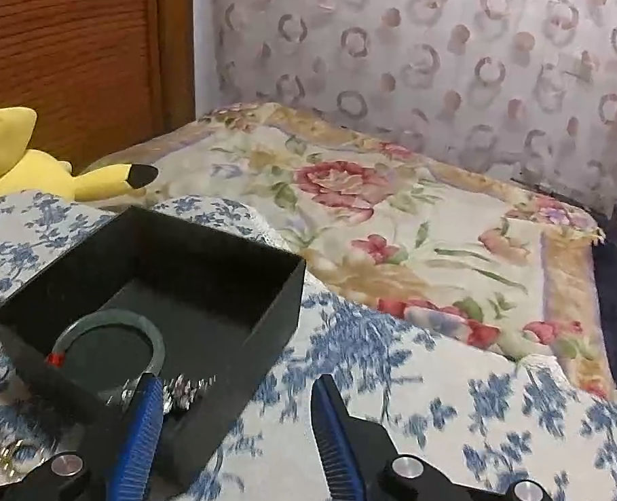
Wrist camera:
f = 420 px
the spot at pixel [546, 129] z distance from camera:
1.657 m
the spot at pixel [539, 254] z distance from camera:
0.917 m
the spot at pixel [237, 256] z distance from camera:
0.244 m
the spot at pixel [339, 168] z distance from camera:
1.170 m
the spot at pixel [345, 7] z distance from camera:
1.743 m
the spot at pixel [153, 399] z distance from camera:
0.097 m
